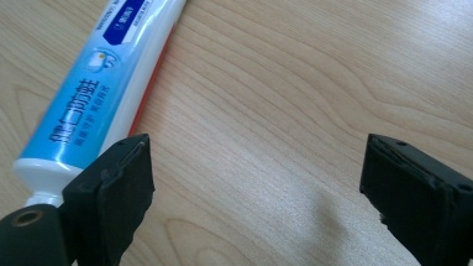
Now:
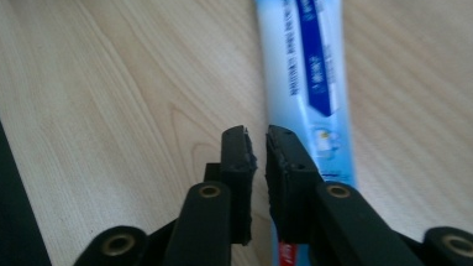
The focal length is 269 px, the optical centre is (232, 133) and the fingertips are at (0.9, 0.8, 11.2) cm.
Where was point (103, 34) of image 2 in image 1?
out of view
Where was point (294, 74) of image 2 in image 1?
[107, 17]
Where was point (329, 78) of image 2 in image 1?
[134, 21]
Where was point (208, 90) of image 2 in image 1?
[54, 68]
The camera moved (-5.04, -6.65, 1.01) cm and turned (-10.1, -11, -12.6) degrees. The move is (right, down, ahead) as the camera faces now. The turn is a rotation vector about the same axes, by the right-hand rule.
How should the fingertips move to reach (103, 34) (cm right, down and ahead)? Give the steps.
Same point in image 1: out of view, so can't triangulate
Estimated depth ≈ 19.3 cm
Right of the camera ≈ -9.4 cm
Down from the camera ≈ -7.2 cm
From the fingertips = (right, down, depth) - fingertips = (-9.4, -7.2, 19.3) - (0.9, 0.8, 11.2) = (-10.3, -8.0, 8.1) cm
Between the fingers? no
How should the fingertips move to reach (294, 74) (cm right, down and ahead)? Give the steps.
Same point in image 1: (107, 17)
Lens distortion: small
Without the rotation = (107, 17) rotated by (10.1, 11, 12.6) degrees = (190, -56)
Shift in y = -56 - 74 = -130 px
Pixels from centre = -56 - 133 = -189 px
Depth = (focal length · move down - pixels from centre · move ahead) / shift = (269 · (-6.65) - (-189) · 1.01) / (-130) = (-1788.85 - (-190.89)) / (-130) = -1597.96 / (-130) = 12.3 cm
Right of the camera = (x - centre x) · depth / focal length = (294 - 232) · 12.3 / 269 = 2.8 cm
Down from the camera = (y - centre y) · depth / focal length = (74 - 133) · 12.3 / 269 = -2.7 cm
From the fingertips = (right, down, depth) - fingertips = (2.8, -2.7, 12.3) - (0.9, 0.8, 11.2) = (1.9, -3.5, 1.1) cm
Between the fingers? no
